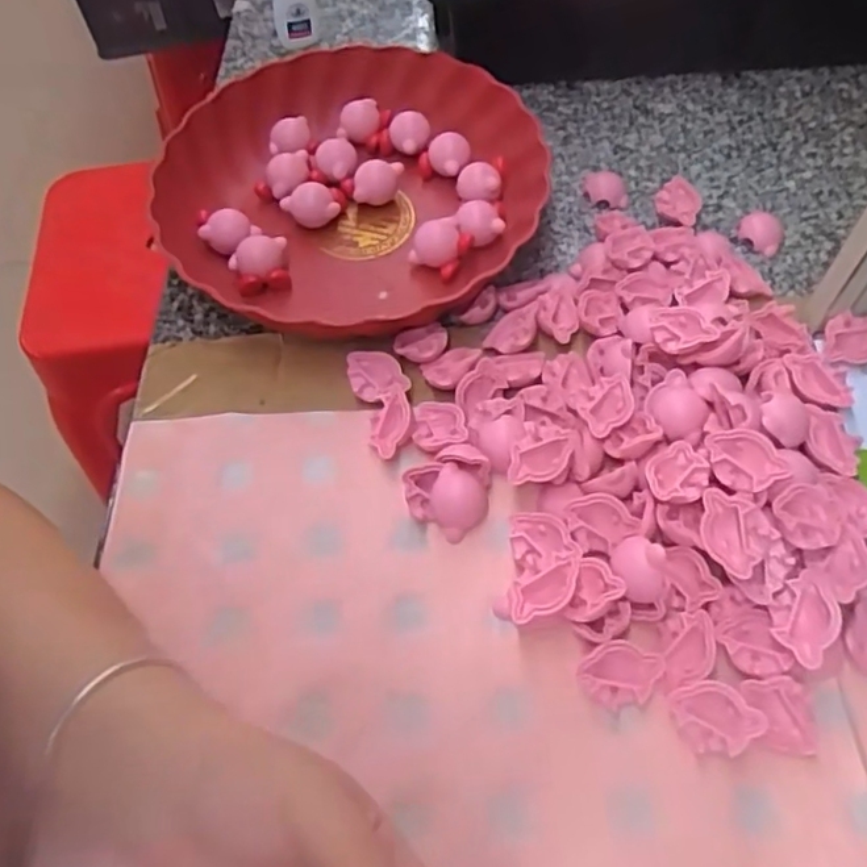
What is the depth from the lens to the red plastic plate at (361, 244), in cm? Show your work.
Edges: (152, 191), (550, 191)
True span across the line of sight: about 25.9 cm
Apparent span = 550 - 152 = 398 px
Focal length: about 770 px
Distance = focal length * true span / apparent span = 770 * 25.9 / 398 = 50.1 cm
